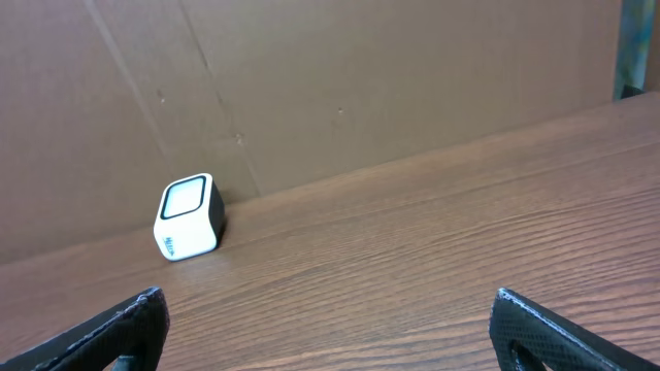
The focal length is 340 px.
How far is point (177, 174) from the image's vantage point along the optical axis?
657 millimetres

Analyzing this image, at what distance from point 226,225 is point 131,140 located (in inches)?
9.80

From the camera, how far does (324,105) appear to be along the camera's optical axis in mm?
598

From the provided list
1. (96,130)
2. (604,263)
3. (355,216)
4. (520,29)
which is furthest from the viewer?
(96,130)

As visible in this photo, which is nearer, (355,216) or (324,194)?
(355,216)

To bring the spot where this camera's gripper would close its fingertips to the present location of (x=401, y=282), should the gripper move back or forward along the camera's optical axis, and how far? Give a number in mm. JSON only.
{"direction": "forward", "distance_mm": 257}

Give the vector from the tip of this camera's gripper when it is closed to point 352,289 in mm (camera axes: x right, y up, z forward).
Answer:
(28, -80, 269)

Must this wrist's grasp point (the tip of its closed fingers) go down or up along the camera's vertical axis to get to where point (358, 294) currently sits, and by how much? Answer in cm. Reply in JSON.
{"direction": "down", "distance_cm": 8.2}

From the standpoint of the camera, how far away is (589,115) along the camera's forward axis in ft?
1.853

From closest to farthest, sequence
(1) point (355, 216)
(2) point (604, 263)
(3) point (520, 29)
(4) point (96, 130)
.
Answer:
(2) point (604, 263) < (1) point (355, 216) < (3) point (520, 29) < (4) point (96, 130)

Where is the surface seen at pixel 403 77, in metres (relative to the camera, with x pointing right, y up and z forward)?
(0.133, 0.184, 0.578)

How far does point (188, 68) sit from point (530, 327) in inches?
24.29

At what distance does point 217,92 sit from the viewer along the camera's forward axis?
58.9cm

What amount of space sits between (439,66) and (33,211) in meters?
0.858

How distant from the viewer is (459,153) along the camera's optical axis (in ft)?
1.902

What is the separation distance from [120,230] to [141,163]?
175 mm

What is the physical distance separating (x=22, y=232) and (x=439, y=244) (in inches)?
33.67

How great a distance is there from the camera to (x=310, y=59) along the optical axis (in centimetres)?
56.5

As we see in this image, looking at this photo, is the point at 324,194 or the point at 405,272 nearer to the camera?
the point at 405,272

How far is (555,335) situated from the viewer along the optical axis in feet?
0.225

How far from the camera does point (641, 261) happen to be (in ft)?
0.958

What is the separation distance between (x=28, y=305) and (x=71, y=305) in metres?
0.105

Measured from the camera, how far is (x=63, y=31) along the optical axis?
54.7 cm

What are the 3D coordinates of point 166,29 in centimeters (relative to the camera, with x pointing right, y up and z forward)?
(-26.3, 25.4, 54.5)

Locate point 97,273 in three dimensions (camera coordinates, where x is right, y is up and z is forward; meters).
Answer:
(-0.391, -0.153, 0.565)

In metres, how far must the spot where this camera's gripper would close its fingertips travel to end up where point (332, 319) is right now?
0.258

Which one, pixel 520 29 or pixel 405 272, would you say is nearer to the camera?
pixel 405 272
